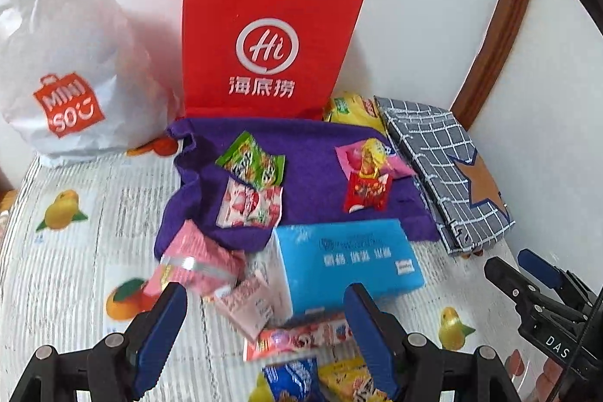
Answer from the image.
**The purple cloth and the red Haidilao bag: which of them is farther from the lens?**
purple cloth

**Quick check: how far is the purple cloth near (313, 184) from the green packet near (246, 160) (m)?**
0.105

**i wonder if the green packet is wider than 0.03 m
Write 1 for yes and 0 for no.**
1

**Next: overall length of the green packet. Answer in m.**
0.081

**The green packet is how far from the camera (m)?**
0.323

